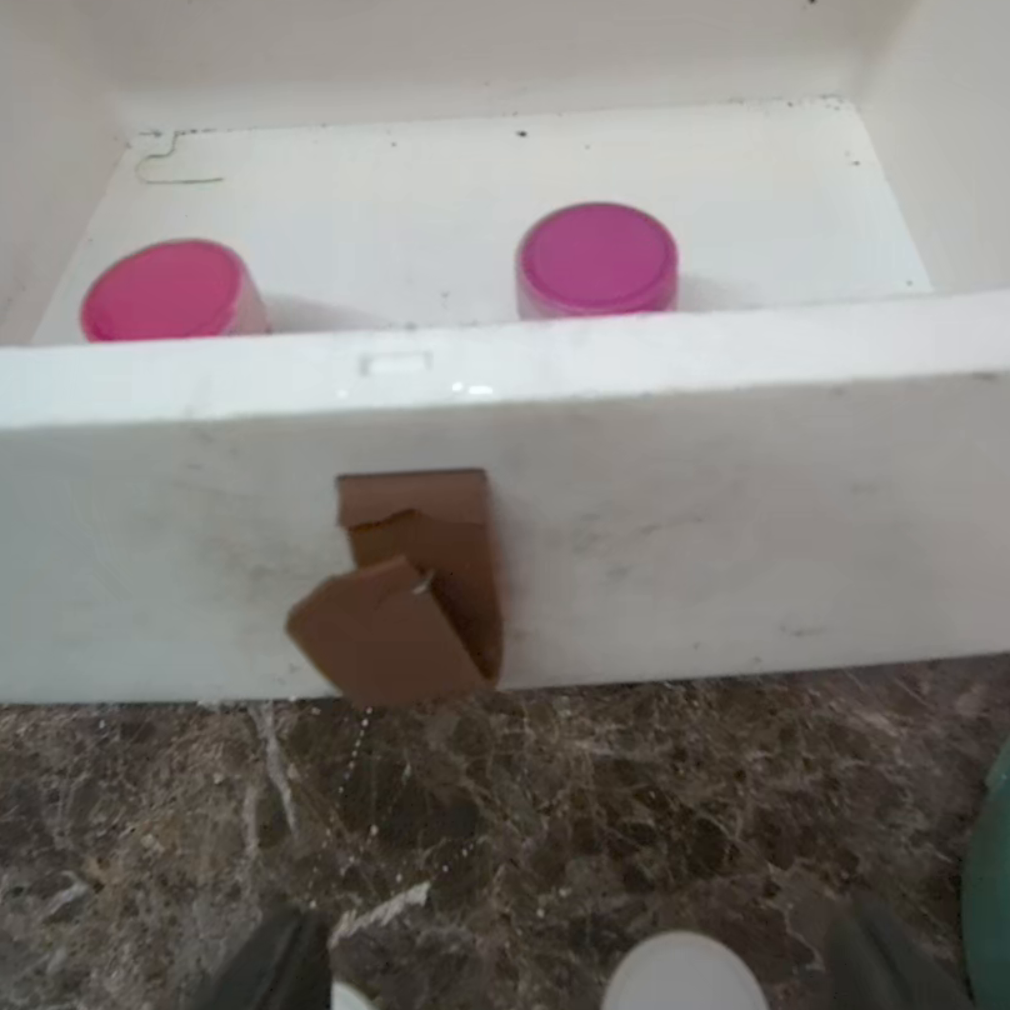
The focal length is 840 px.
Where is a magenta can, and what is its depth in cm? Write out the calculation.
Location: (601, 255)
Opposite edges: (517, 263), (678, 254)
Size in the image = √((678 − 517)² + (263 − 254)²) = 161 px
Real size ≈ 3.2 cm
Distance from the camera = focal length × real size ÷ size in the image = 840 × 3.2 ÷ 161 = 16.7 cm
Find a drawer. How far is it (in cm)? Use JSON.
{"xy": [993, 338], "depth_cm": 10.8}
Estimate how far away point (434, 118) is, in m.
0.26
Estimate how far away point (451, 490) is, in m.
0.12
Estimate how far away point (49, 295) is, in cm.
22.0
